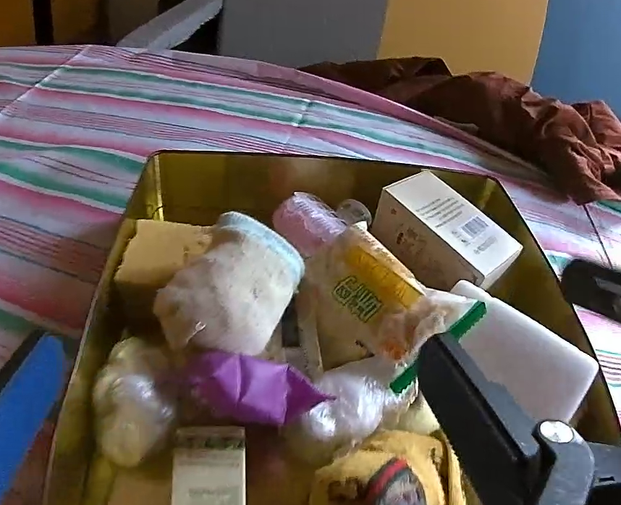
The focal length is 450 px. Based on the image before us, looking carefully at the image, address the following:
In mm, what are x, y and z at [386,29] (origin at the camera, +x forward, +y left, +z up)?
(898, -185, 489)

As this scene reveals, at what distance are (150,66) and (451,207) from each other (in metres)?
0.432

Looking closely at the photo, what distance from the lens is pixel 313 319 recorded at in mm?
254

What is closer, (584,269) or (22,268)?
(584,269)

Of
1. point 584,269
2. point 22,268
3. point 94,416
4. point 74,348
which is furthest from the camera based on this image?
point 22,268

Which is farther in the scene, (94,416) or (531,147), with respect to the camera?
(531,147)

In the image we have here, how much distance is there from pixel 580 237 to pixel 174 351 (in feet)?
1.333

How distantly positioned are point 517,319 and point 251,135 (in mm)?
309

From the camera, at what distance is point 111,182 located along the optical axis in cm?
34.4

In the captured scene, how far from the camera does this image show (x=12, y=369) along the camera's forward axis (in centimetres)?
7.9

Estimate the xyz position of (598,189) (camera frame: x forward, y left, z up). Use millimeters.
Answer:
(410, -318, 58)

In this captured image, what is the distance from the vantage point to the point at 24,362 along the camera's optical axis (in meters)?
0.082

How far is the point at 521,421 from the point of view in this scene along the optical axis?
79 millimetres

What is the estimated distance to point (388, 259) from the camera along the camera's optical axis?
0.805 feet

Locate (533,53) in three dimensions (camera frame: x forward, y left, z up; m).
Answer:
(0.872, -0.541, 0.437)

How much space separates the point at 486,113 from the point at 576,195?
5.67 inches

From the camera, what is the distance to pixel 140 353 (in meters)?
0.207

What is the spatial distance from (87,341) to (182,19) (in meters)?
0.750

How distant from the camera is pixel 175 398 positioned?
0.625 ft

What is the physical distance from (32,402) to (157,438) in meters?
0.107

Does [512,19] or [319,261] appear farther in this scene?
[512,19]

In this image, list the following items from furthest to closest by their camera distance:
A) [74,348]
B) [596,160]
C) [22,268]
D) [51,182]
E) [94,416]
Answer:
[596,160] → [51,182] → [22,268] → [74,348] → [94,416]

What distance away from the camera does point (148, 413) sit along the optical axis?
179 mm
